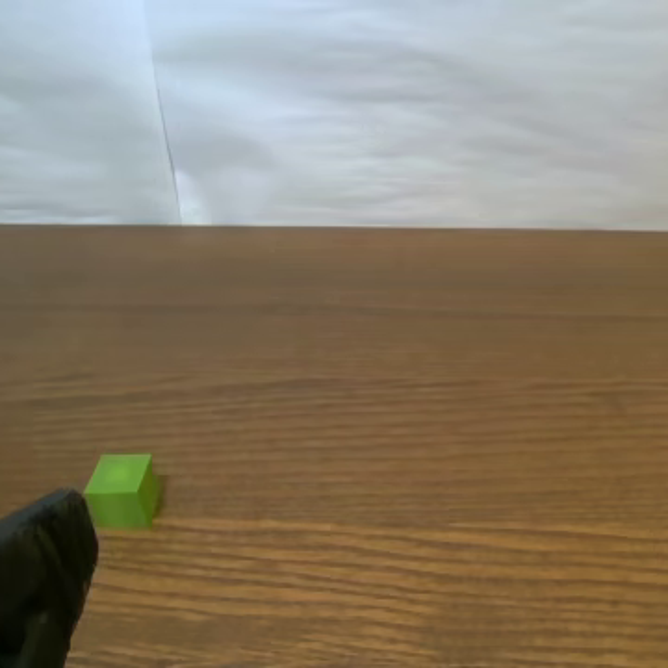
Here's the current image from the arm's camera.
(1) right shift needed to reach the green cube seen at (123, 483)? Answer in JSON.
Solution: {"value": false}
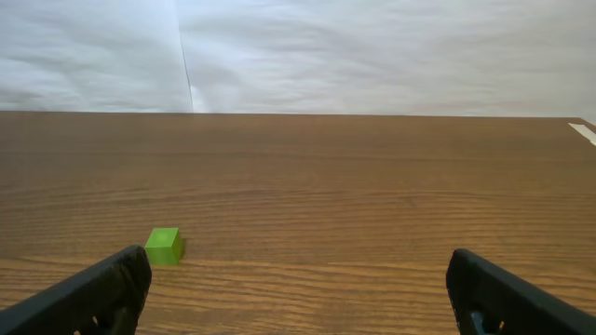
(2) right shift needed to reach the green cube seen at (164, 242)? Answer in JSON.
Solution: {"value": false}
